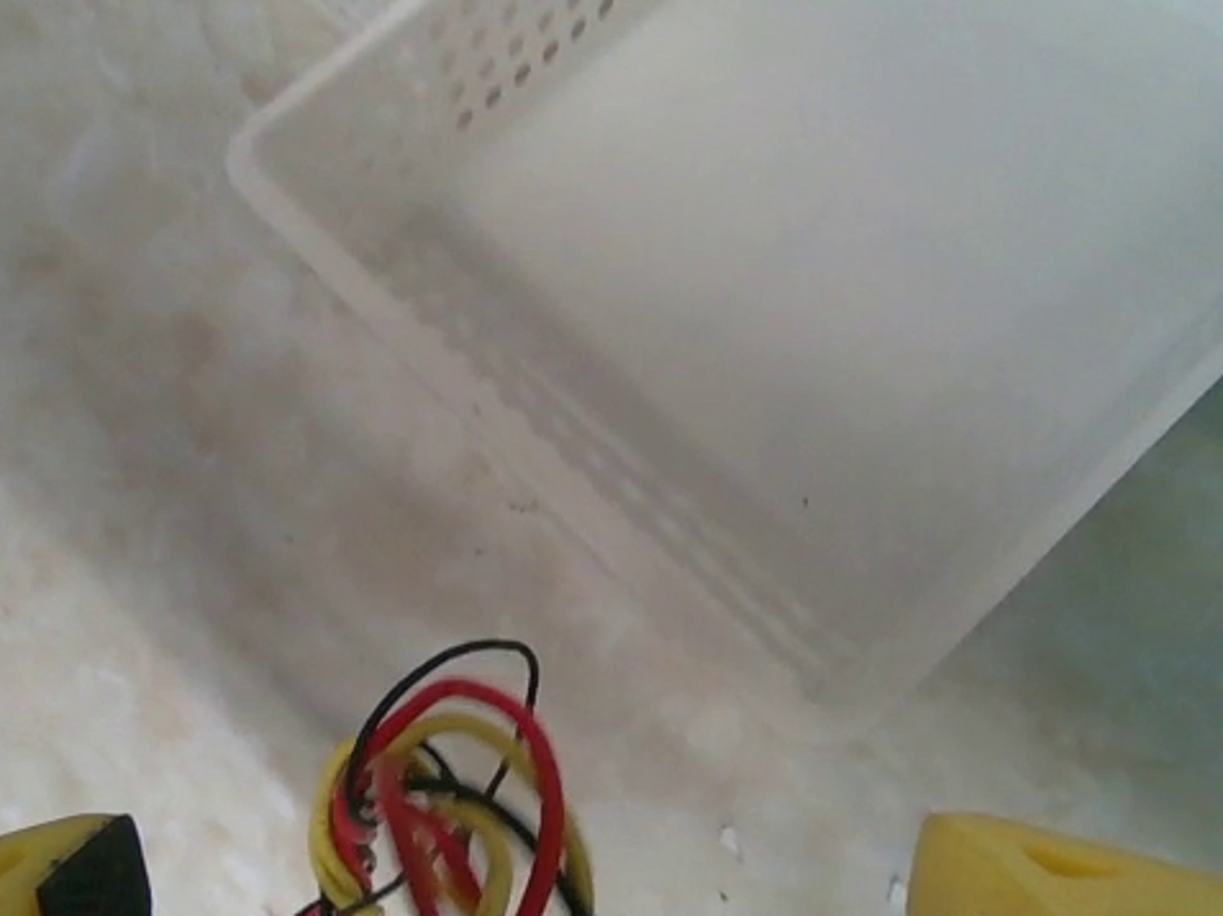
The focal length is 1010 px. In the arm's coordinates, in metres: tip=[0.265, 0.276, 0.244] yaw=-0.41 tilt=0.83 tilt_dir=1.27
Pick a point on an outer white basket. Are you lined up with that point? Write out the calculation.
Outer white basket: at (819, 203)
Going straight down, the gripper lands at: (618, 869)
Offset right in the image ~ 0.085 m
Offset up in the image ~ 0.230 m
Image right, in the arm's axes = (cos(yaw), sin(yaw)) = (cos(-0.41), sin(-0.41)) = (0.917, -0.399)
Image up, in the arm's axes = (-sin(yaw), cos(yaw)) = (0.399, 0.917)
Move = offset right * image right + offset up * image up = 0.085 * (0.917, -0.399) + 0.230 * (0.399, 0.917) = (0.170, 0.177) m
Goal = tip + move = (0.265, 0.276) + (0.170, 0.177) = (0.435, 0.453) m
Distance to move = sqrt(0.170**2 + 0.177**2) = 0.245 m
Lined up (within 0.02 m)? 0.245 >= 0.02, so no
